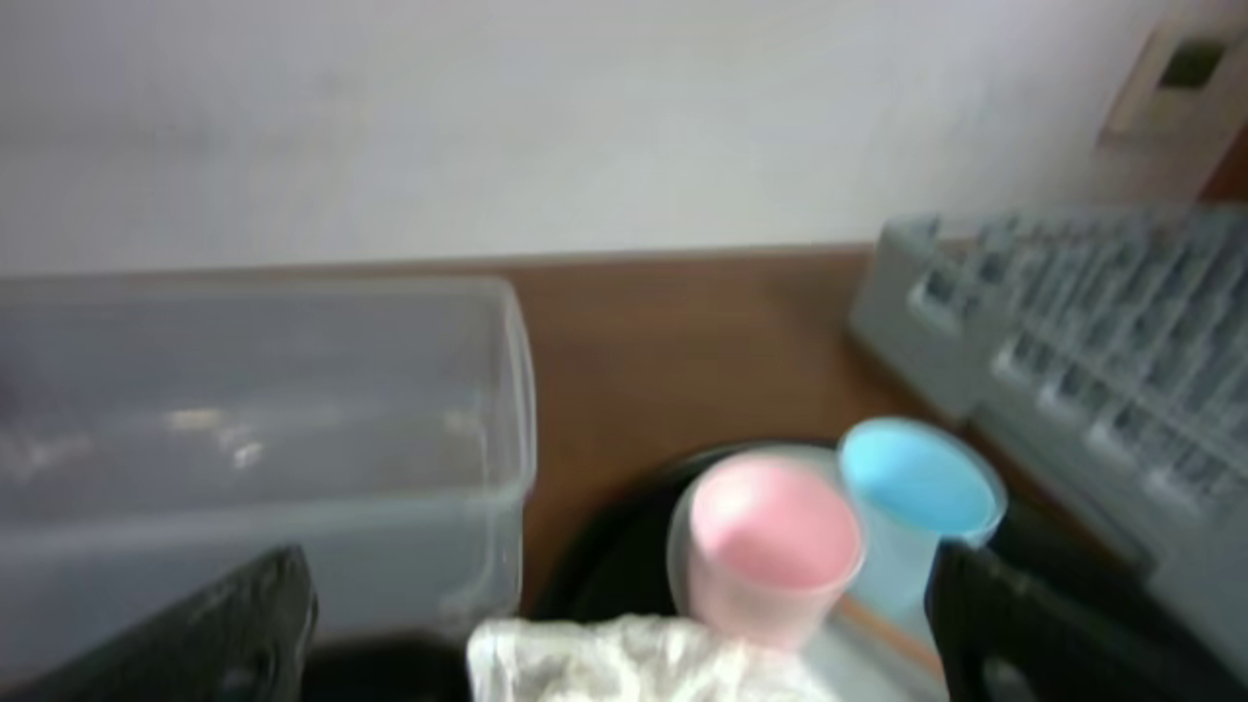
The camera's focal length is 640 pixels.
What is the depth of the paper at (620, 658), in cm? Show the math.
True size ~ 15.7 cm
Endpoints: (467, 658), (800, 658)
Apparent size = 800 - 467 = 333 px
Depth = focal length * true size / apparent size = 640 * 15.7 / 333 = 30.2 cm
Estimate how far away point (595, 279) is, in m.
0.64
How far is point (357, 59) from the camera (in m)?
0.52
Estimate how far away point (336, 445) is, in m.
0.41
